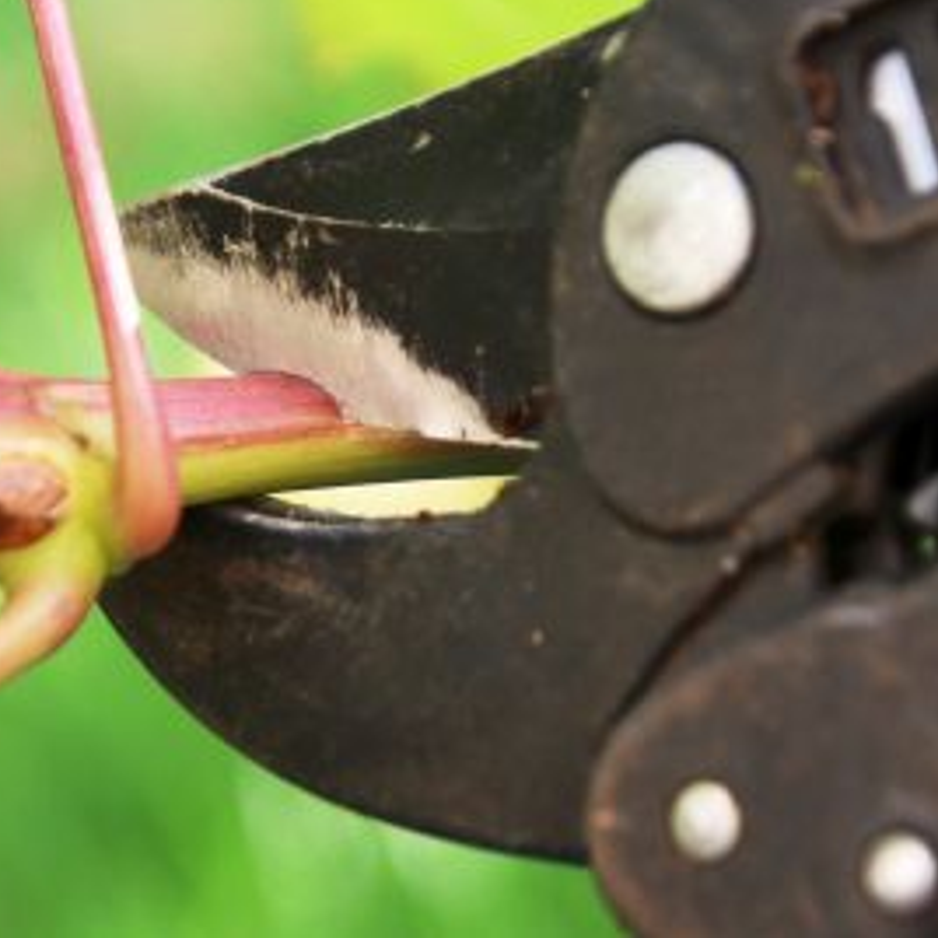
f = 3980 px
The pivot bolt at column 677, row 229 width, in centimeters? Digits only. 0.9
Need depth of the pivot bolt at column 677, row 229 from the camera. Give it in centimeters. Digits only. 24.6
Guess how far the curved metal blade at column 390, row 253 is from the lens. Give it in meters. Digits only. 0.275
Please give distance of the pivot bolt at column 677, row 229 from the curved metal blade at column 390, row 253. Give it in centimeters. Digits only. 3.4
